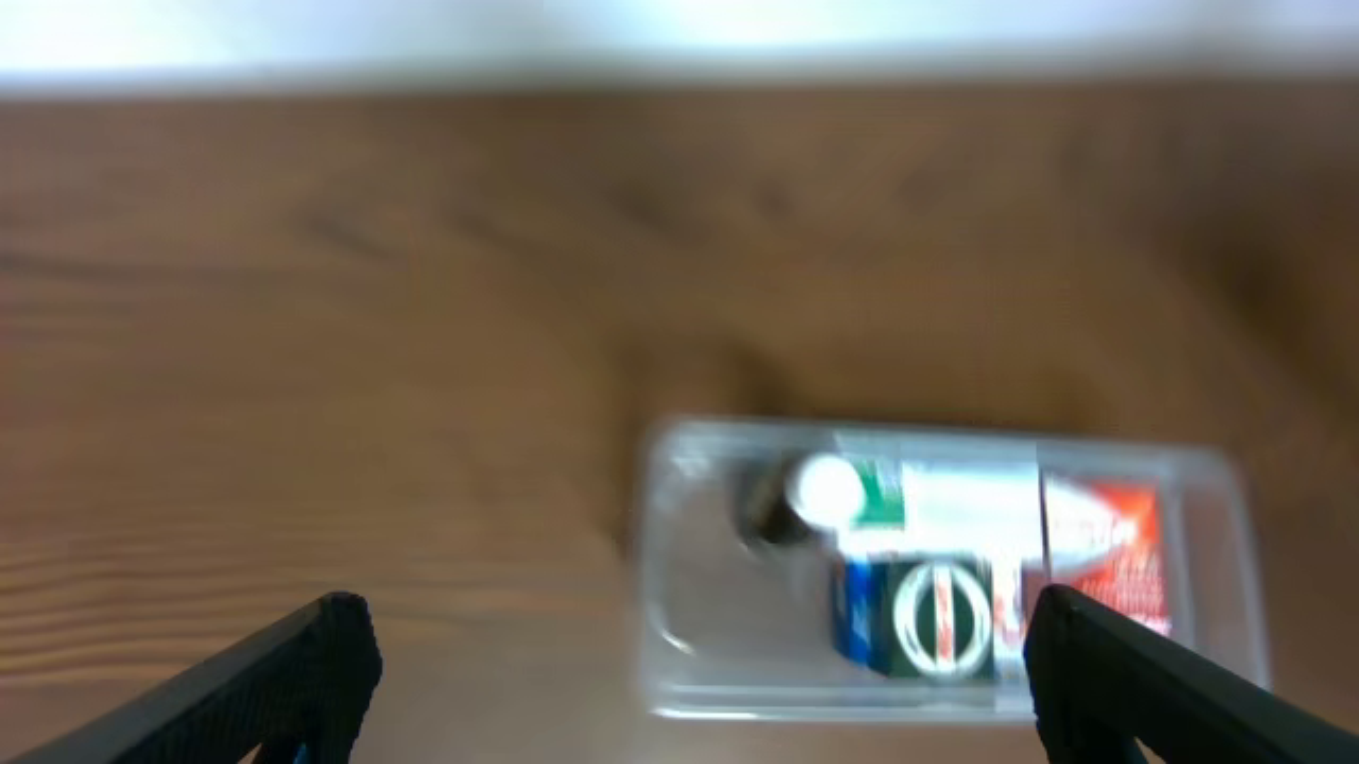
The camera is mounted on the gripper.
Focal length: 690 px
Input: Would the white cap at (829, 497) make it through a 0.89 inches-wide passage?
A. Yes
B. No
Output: B.
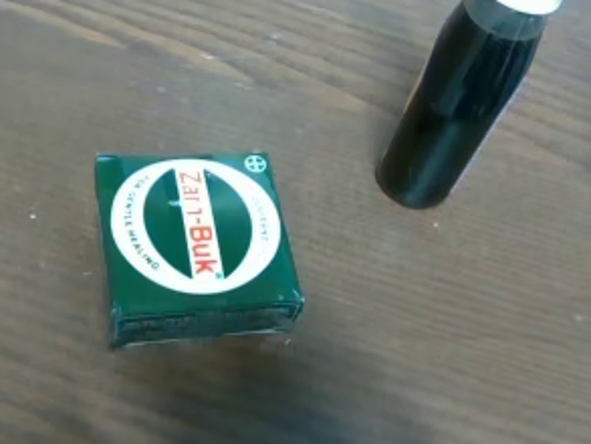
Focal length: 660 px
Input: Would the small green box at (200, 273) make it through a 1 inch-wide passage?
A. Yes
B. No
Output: B.
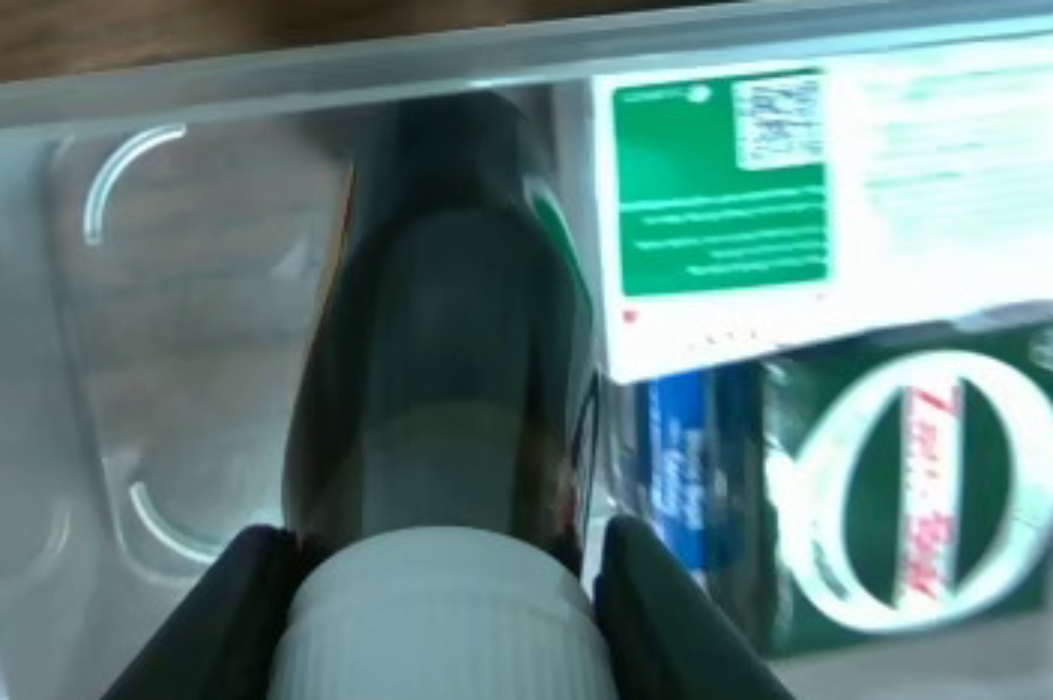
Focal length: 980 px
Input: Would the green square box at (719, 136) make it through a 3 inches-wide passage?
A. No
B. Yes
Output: B.
